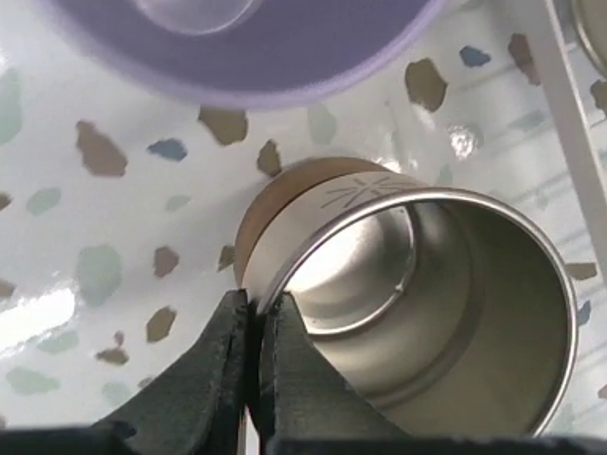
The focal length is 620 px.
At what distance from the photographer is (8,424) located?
208mm

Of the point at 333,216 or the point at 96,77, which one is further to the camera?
the point at 96,77

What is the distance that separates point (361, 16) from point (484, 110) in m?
0.120

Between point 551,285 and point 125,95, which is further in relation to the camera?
point 125,95

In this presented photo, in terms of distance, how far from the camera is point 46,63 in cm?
18.2

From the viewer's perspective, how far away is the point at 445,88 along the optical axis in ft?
0.703

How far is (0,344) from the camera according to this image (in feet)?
0.657

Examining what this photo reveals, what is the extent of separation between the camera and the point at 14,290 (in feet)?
0.646

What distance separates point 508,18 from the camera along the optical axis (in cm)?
21.3

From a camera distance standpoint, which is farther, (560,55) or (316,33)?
(560,55)

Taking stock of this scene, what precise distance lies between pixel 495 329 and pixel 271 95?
0.342 feet

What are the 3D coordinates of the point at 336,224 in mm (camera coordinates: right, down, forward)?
(7, -1, 128)

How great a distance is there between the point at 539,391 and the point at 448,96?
10.8cm

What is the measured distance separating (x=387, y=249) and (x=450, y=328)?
0.035m

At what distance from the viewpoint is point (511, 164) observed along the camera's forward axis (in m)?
0.228

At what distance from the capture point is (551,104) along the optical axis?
0.584 ft

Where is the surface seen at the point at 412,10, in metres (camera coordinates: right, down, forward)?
(0.018, -0.036, 0.100)

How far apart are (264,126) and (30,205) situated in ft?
0.256

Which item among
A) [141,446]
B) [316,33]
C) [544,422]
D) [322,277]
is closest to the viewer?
[141,446]

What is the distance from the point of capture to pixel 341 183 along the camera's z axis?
164 millimetres

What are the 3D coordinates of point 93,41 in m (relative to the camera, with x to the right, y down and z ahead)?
(-0.030, -0.027, 0.087)

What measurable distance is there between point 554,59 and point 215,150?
0.105 m

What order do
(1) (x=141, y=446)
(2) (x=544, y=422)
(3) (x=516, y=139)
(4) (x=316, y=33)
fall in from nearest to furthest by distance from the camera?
1. (1) (x=141, y=446)
2. (4) (x=316, y=33)
3. (2) (x=544, y=422)
4. (3) (x=516, y=139)
